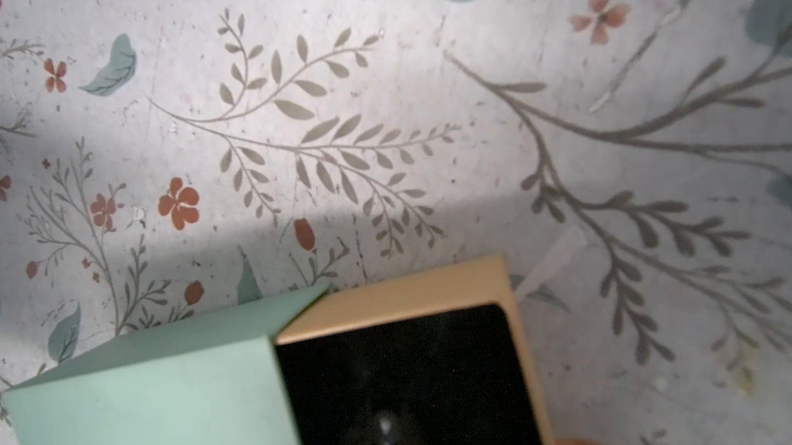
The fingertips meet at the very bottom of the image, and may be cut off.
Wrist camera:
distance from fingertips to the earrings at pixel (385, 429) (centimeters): 1.2
